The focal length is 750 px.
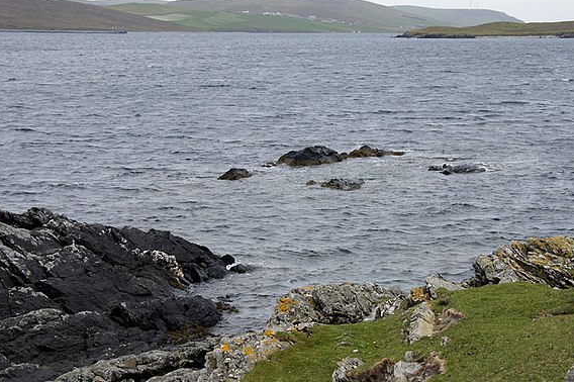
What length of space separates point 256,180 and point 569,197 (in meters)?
30.3

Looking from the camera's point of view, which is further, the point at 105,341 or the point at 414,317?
the point at 105,341

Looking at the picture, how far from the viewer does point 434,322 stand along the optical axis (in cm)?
3099

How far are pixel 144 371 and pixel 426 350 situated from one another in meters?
14.2

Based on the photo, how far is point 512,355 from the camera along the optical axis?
82.9 feet

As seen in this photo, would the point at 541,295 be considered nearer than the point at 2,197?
Yes

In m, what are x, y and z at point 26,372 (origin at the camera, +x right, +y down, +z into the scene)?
(-12.56, 8.78, 36.91)

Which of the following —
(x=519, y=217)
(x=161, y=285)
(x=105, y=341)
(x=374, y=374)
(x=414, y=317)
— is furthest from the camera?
(x=519, y=217)

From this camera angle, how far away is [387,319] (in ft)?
113

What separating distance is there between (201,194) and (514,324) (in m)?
45.9

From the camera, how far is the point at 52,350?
39040 mm

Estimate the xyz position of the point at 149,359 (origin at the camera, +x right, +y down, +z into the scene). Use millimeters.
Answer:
(-6638, 8121, 36479)

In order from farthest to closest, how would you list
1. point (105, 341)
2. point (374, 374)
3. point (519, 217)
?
point (519, 217) > point (105, 341) > point (374, 374)

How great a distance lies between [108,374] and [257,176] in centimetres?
4414

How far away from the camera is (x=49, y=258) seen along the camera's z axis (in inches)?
1789

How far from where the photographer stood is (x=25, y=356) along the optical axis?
38.2 metres

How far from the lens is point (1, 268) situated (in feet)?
141

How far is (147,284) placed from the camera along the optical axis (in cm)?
4771

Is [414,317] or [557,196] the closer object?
[414,317]

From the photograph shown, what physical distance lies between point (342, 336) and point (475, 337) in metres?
6.93

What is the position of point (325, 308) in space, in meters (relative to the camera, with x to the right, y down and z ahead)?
(2.01, 6.06, 38.36)

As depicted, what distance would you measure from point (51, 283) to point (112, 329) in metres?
5.14

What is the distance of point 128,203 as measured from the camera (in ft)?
222
